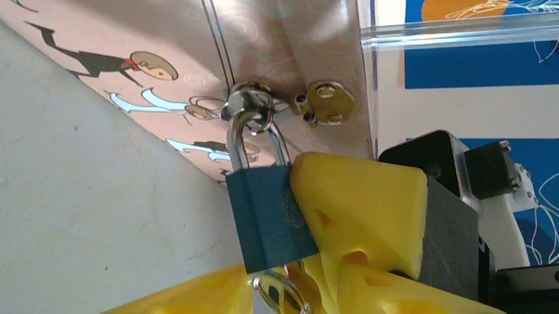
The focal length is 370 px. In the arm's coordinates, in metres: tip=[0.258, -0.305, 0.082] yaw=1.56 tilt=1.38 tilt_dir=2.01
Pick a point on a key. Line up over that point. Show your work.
Key: at (282, 299)
Where the gripper would land: (295, 280)
Offset right in the image ≈ 0.004 m
Offset up in the image ≈ -0.007 m
Image right, in the arm's axes = (cos(yaw), sin(yaw)) = (cos(1.56), sin(1.56)) = (0.011, 1.000)
Image up, in the arm's axes = (-sin(yaw), cos(yaw)) = (-1.000, 0.011)
Move = offset right × image right + offset up × image up = 0.004 × (0.011, 1.000) + (-0.007) × (-1.000, 0.011) = (0.007, 0.004) m
New position = tip + move = (0.258, -0.305) + (0.007, 0.004) = (0.265, -0.301) m
Length of the move = √(0.007² + 0.004²) = 0.008 m
Lined up already (within 0.02 m)? 0.008 < 0.02, so yes
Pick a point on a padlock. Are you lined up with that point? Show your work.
Padlock: at (270, 221)
Where the gripper would land: (295, 280)
Offset right in the image ≈ -0.008 m
Offset up in the image ≈ 0.017 m
Image right, in the arm's axes = (cos(yaw), sin(yaw)) = (cos(1.56), sin(1.56)) = (0.011, 1.000)
Image up, in the arm's axes = (-sin(yaw), cos(yaw)) = (-1.000, 0.011)
Move = offset right × image right + offset up × image up = -0.008 × (0.011, 1.000) + 0.017 × (-1.000, 0.011) = (-0.017, -0.008) m
New position = tip + move = (0.258, -0.305) + (-0.017, -0.008) = (0.241, -0.313) m
Length of the move = √((-0.017)² + (-0.008)²) = 0.019 m
Lined up (within 0.02 m)? 0.019 < 0.02, so yes
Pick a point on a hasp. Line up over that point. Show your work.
Hasp: at (253, 101)
Where the gripper would land: (295, 280)
Offset right in the image ≈ 0.004 m
Offset up in the image ≈ 0.046 m
Image right, in the arm's axes = (cos(yaw), sin(yaw)) = (cos(1.56), sin(1.56)) = (0.011, 1.000)
Image up, in the arm's axes = (-sin(yaw), cos(yaw)) = (-1.000, 0.011)
Move = offset right × image right + offset up × image up = 0.004 × (0.011, 1.000) + 0.046 × (-1.000, 0.011) = (-0.046, 0.005) m
New position = tip + move = (0.258, -0.305) + (-0.046, 0.005) = (0.212, -0.300) m
Length of the move = √((-0.046)² + 0.005²) = 0.046 m
Lined up already (within 0.02 m)? 0.046 ≥ 0.02, so no
